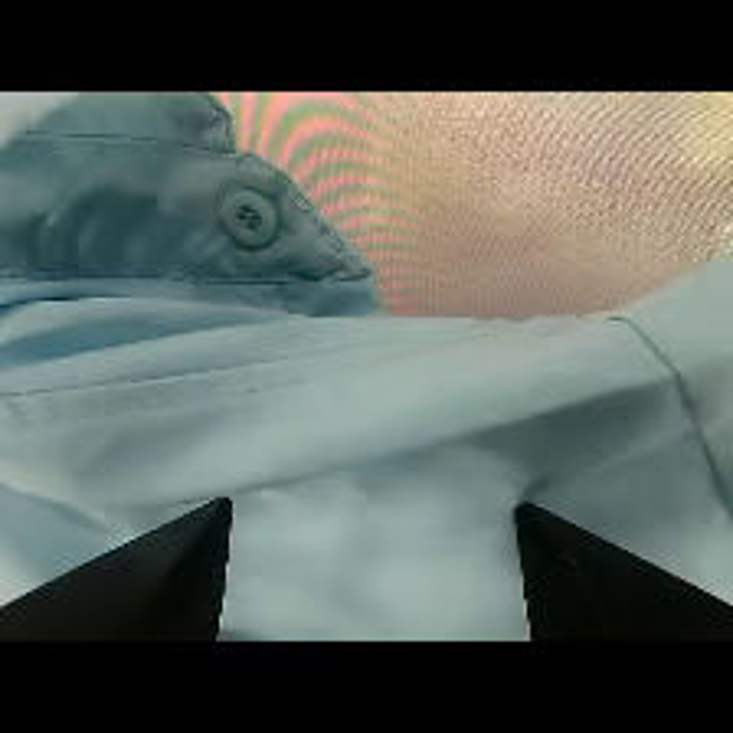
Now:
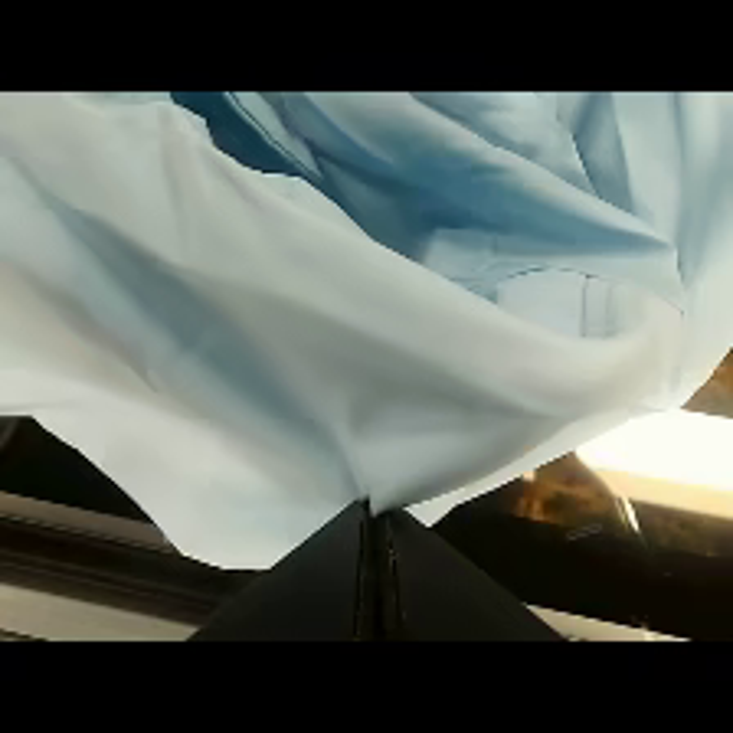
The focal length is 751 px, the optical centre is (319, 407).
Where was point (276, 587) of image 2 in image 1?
on the gripper
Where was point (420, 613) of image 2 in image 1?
on the gripper
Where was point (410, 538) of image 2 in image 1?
on the gripper
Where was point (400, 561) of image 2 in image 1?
on the gripper
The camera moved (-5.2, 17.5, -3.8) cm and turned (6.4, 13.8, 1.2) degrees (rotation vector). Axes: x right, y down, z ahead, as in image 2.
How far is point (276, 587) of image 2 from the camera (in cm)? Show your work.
Same point in image 1: it moves with the camera, so can't triangulate
Depth ~ 11.7 cm
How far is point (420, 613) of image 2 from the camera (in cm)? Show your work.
Same point in image 1: it moves with the camera, so can't triangulate
Depth ~ 11.0 cm
